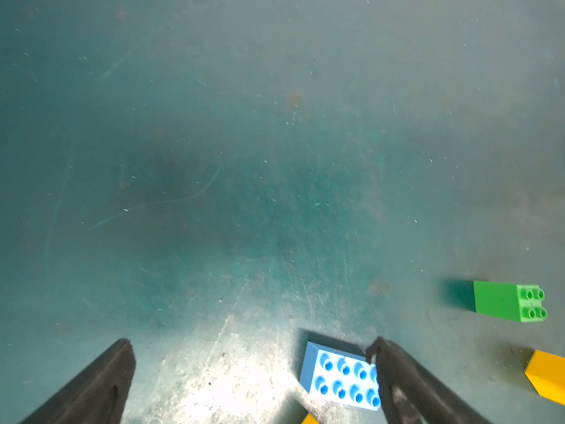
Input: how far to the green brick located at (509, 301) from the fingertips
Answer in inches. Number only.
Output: 11.2
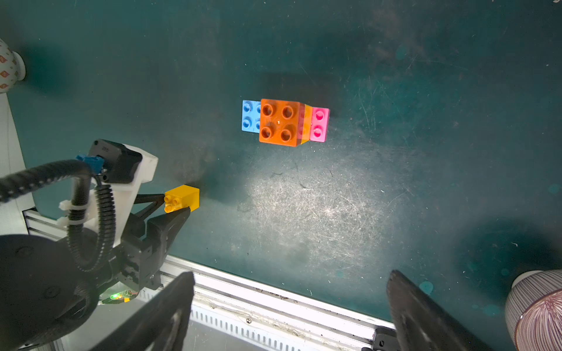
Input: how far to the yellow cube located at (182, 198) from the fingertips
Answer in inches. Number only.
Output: 9.9
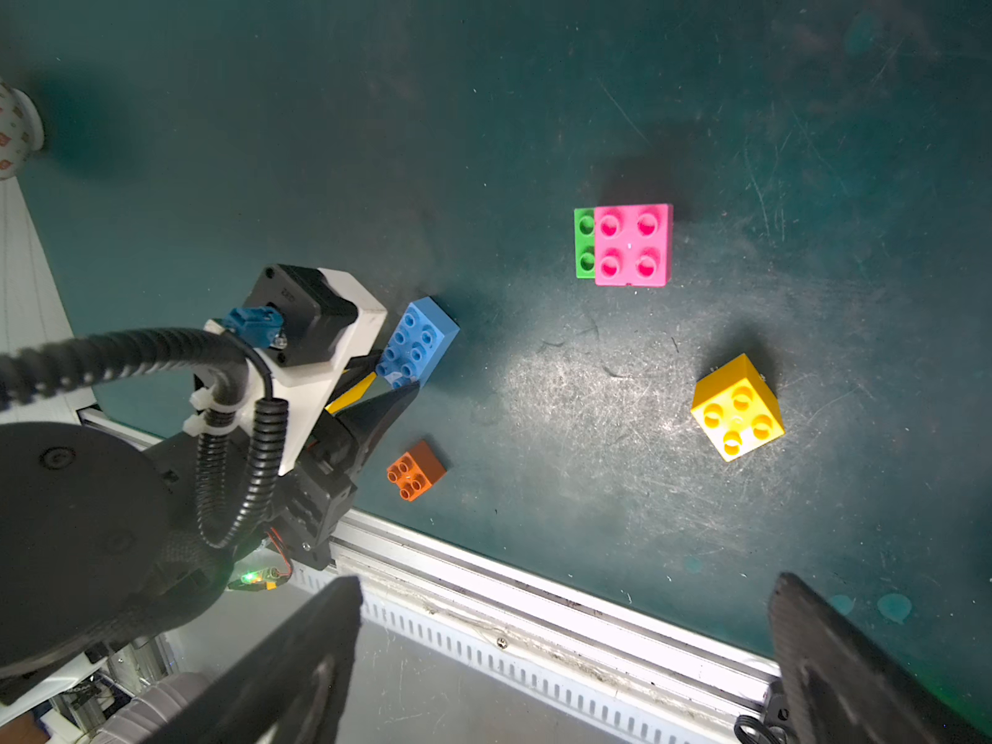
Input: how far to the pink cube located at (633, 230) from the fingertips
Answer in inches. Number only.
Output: 5.4
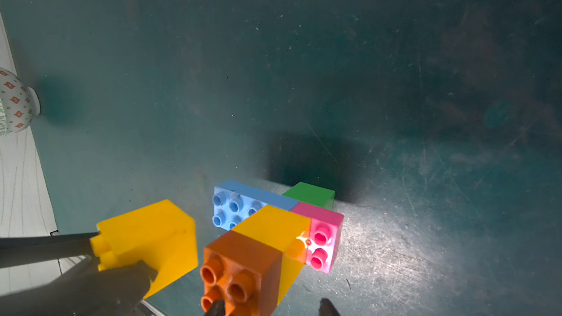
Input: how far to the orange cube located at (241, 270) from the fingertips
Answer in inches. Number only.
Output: 0.8
